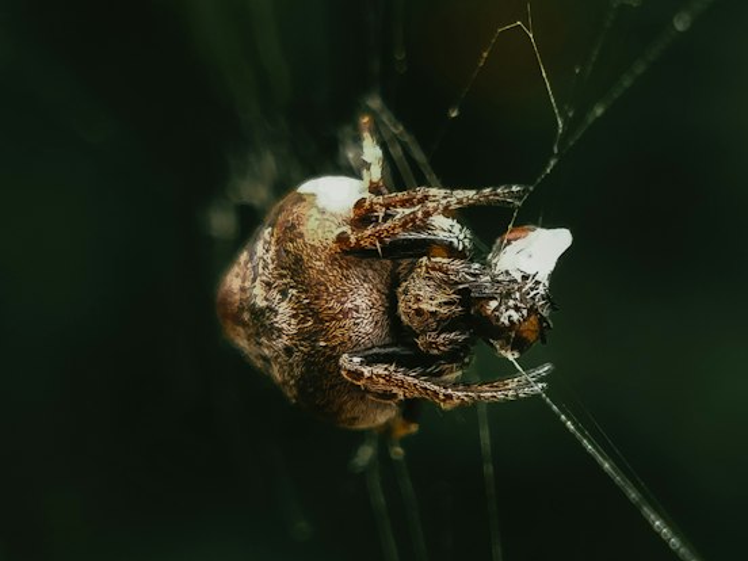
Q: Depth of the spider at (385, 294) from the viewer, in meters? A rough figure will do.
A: 0.06 meters
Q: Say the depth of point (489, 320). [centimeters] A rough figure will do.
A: 6 centimeters
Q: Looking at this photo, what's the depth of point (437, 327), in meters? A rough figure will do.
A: 0.06 meters
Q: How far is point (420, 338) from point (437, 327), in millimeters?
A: 1 millimeter
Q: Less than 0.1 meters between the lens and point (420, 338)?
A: Yep
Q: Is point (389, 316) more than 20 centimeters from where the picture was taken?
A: Nope
